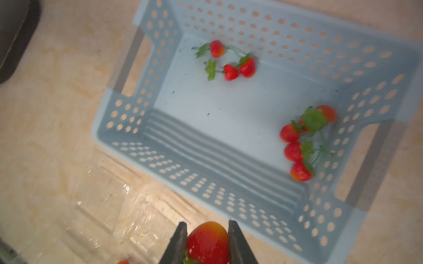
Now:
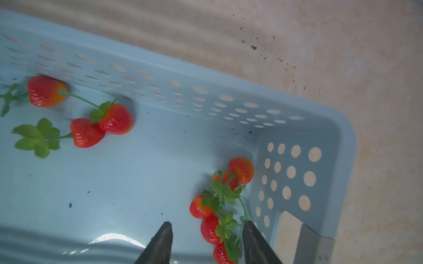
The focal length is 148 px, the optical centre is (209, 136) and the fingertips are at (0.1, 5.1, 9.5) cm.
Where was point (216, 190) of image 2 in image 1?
[304, 121]
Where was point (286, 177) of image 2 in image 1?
[370, 104]
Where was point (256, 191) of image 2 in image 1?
[337, 131]
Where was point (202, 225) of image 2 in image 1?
[286, 147]
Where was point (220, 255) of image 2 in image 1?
[298, 168]
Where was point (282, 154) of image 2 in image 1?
[366, 94]
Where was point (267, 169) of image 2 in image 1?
[350, 111]
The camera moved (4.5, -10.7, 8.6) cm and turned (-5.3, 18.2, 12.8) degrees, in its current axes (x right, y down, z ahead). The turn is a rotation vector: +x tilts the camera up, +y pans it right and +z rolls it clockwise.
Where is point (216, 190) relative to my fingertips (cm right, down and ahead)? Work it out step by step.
Match in image 1: (304, 121)
Lens distortion: small
With the camera's turn undone = (304, 121) rotated by (5.3, -18.2, -12.8) degrees = (242, 96)
Disparity in y = 96 − 190 = -94 px
Pixels from centre = 96 − 136 = -40 px
Depth = (focal length × move down − pixels from centre × move ahead) / disparity = (148 × (-10.7) − (-40) × 8.6) / (-94) = (-1583.6 − (-344)) / (-94) = -1239.6 / (-94) = 13.2 cm
Right of the camera ≈ 0.6 cm
Down from the camera ≈ 4.5 cm
From the fingertips = (right, down, depth) − fingertips = (0.6, 4.5, 13.2) − (0.1, 5.1, 9.5) = (0.5, -0.6, 3.7) cm
Between the fingers? no
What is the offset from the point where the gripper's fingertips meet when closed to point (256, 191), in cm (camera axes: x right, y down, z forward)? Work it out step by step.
Match in image 1: (337, 131)
Lens distortion: small
With the camera's turn undone = (337, 131) rotated by (5.3, -18.2, -12.8) degrees = (267, 100)
Disparity in y = 100 − 191 = -91 px
Pixels from centre = 100 − 136 = -36 px
Depth = (focal length × move down − pixels from centre × move ahead) / disparity = (148 × (-10.7) − (-36) × 8.6) / (-91) = (-1583.6 − (-309.6)) / (-91) = -1274 / (-91) = 14.0 cm
Right of the camera ≈ 4.5 cm
Down from the camera ≈ 4.8 cm
From the fingertips = (right, down, depth) − fingertips = (4.5, 4.8, 14.0) − (0.1, 5.1, 9.5) = (4.4, -0.3, 4.5) cm
Between the fingers? no
